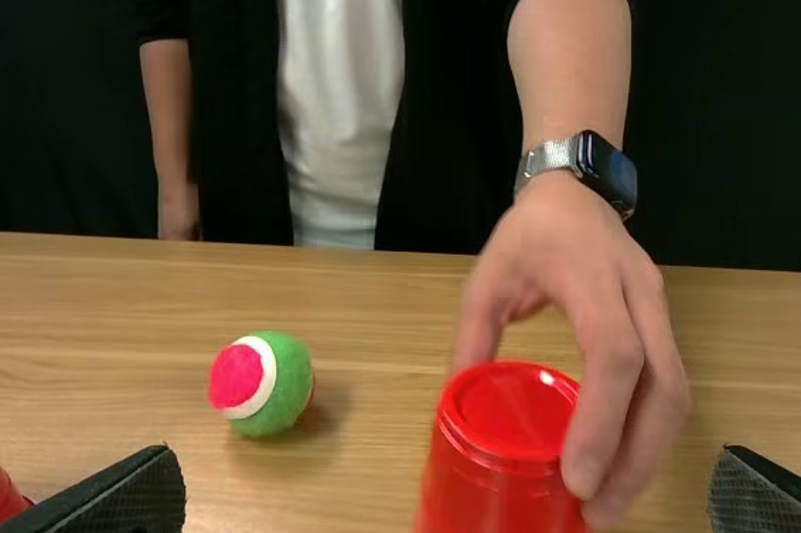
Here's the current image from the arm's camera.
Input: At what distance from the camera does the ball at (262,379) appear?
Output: 13 inches
